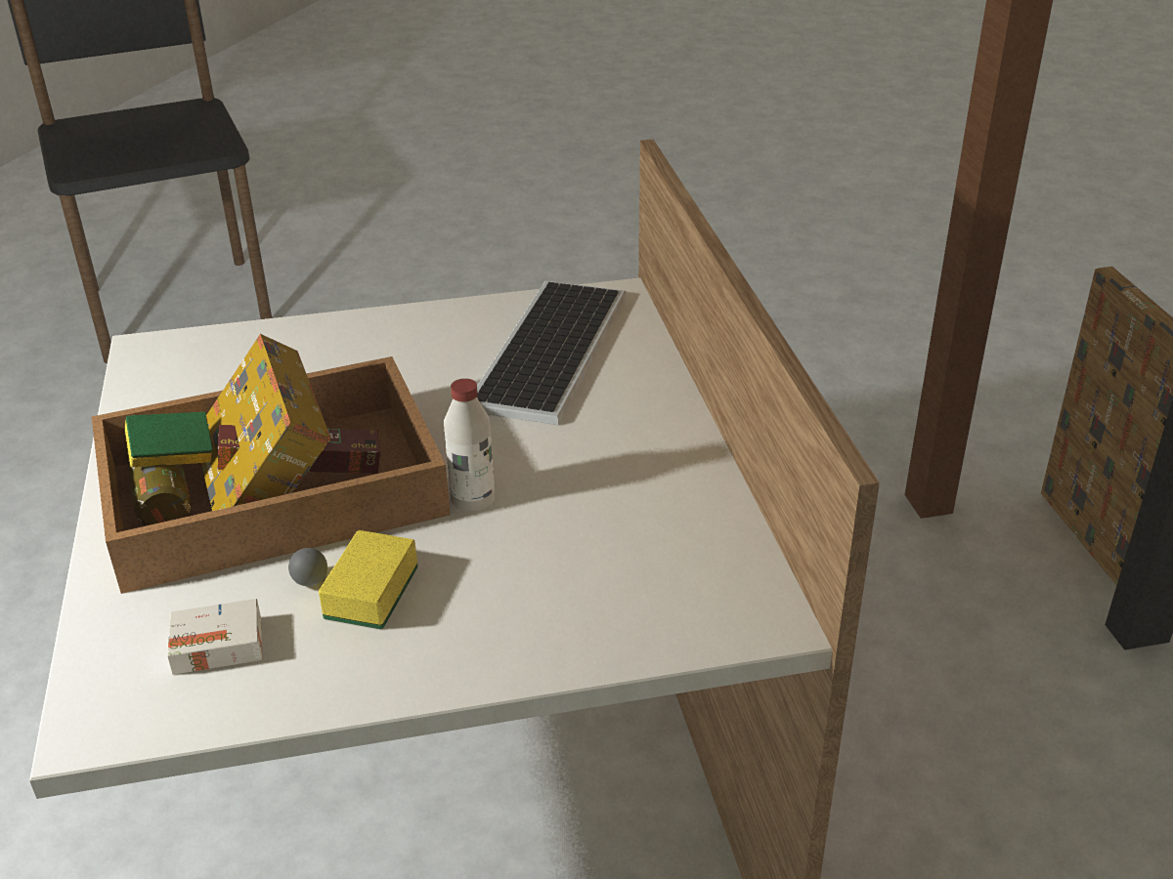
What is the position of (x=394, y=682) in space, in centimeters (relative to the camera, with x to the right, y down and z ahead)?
(-19.6, 24.8, 130.9)

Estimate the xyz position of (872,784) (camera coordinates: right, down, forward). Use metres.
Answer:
(0.447, 0.540, 1.999)

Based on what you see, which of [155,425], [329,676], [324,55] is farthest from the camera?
[324,55]

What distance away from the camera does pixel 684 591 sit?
141.6cm

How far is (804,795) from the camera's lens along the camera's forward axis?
1.50m

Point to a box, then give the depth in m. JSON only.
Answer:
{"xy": [265, 427], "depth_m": 1.458}

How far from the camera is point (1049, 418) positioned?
2818 mm

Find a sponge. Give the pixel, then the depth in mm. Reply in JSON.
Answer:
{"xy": [168, 439], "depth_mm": 1513}

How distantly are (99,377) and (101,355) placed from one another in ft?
0.34

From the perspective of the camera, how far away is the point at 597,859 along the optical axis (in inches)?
74.48

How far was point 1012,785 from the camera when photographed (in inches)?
78.52

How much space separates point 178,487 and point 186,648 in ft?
0.81

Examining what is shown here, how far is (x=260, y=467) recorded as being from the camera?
1432 mm

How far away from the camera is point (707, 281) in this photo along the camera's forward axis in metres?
1.64

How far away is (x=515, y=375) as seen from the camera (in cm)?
175.7

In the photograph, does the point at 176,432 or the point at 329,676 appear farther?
the point at 176,432

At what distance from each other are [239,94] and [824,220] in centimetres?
219.0

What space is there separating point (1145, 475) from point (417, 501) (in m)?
1.38

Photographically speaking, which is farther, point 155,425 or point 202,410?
point 202,410
